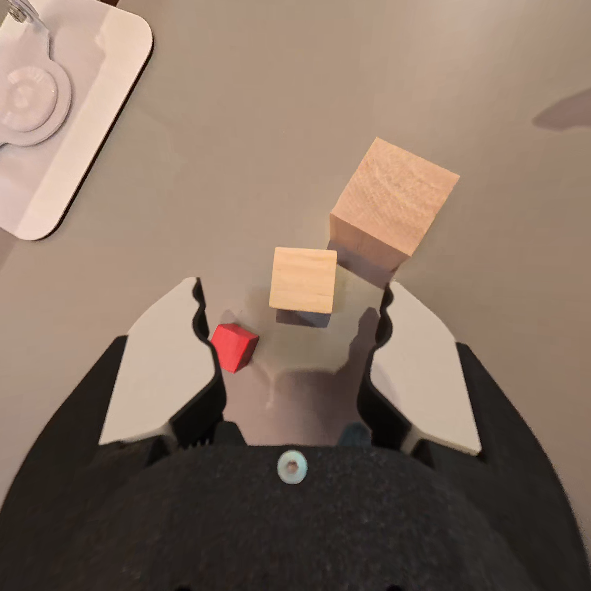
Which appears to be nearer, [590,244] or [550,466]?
[550,466]

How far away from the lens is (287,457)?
5.1cm

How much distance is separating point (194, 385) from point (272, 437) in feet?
0.461

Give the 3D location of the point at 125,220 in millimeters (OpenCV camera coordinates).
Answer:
(-148, -65, 215)

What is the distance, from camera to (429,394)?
6.9 cm

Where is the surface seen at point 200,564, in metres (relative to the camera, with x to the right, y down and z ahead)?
(-0.015, 0.041, 0.038)

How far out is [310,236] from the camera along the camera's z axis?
0.193m

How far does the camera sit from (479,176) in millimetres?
180

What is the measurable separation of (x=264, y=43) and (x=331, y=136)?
0.104 m

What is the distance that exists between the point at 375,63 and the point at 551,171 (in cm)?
15.2

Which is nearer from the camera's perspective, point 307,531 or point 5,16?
point 307,531

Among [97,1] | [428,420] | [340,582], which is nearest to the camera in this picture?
[340,582]

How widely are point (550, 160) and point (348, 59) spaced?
167 mm

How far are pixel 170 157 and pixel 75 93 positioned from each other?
0.117 metres

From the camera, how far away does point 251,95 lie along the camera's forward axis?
8.21 inches

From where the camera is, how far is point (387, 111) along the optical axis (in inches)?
7.57

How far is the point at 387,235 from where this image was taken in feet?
0.443

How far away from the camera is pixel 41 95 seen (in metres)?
0.223

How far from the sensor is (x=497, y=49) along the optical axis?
7.27 inches

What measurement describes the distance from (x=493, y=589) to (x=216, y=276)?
0.197 meters

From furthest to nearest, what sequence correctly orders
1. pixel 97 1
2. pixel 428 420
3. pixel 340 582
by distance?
pixel 97 1, pixel 428 420, pixel 340 582

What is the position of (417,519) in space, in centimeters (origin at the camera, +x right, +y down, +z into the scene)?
(2.1, 3.9, 4.3)

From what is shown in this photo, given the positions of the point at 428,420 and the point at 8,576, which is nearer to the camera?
the point at 8,576
